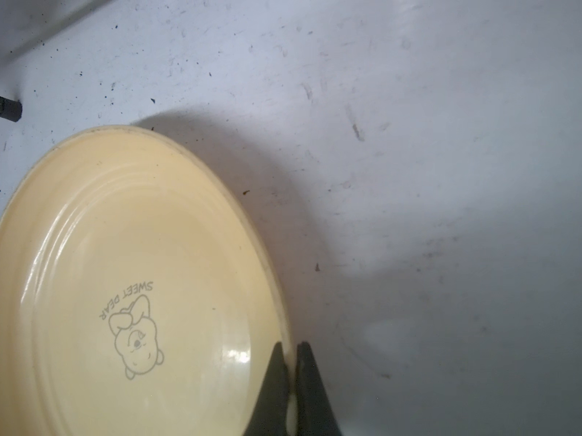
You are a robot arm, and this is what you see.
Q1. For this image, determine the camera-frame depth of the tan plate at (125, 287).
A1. ~0.134 m

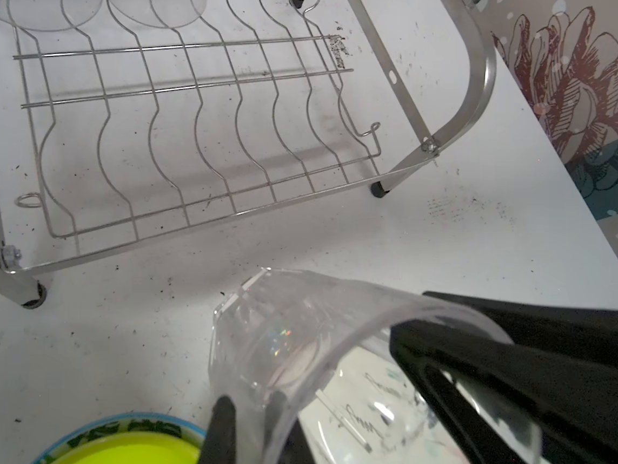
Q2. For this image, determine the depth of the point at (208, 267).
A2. ~0.281 m

